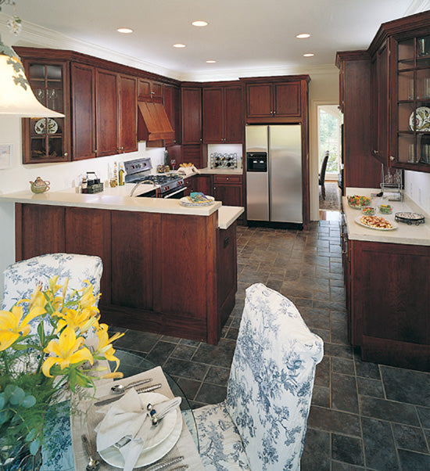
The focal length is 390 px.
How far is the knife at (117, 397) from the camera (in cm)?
143.1
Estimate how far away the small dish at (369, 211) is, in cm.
336.3
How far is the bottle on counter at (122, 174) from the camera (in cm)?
542.6
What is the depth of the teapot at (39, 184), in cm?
376.0
